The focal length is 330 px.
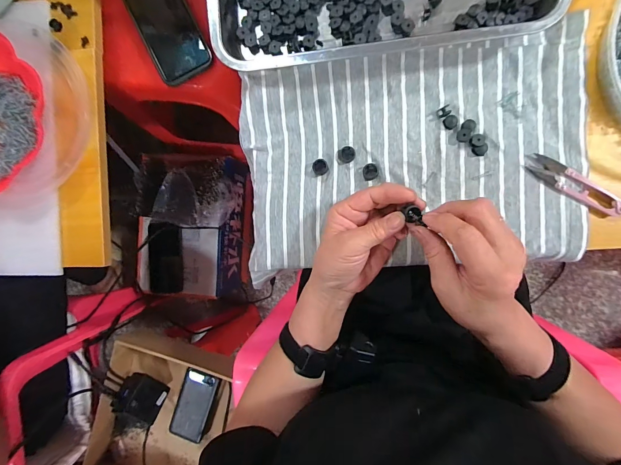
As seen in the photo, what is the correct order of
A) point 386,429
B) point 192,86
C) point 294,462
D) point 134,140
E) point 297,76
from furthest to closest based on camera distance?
point 134,140 → point 192,86 → point 297,76 → point 294,462 → point 386,429

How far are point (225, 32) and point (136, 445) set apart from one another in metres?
0.83

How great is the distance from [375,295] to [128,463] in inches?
27.29

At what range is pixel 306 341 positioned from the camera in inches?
13.78

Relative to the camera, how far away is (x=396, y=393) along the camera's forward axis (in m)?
0.33

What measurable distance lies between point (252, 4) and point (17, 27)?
0.36 meters

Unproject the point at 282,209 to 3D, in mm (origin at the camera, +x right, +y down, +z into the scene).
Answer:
(-33, -27, 378)

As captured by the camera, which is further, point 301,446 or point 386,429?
point 301,446

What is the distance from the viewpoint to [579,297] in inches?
32.89

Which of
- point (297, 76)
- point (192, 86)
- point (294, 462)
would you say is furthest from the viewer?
point (192, 86)

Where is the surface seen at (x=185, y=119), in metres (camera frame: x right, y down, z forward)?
(-0.404, -0.364, 1.051)

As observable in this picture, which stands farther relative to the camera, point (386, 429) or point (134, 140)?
point (134, 140)

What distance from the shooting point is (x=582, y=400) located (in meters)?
0.30

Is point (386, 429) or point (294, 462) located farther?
point (294, 462)

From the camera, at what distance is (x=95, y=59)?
445 mm

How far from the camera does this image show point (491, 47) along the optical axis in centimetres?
34.1

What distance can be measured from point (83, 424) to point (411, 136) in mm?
779

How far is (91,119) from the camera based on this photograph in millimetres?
436

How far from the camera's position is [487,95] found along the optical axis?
345 millimetres

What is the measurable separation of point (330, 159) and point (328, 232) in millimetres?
90

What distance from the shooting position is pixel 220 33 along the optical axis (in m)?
0.34

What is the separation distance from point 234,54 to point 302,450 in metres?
0.42

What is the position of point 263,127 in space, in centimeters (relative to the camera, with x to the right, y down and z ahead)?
(-5.4, -12.1, 37.6)
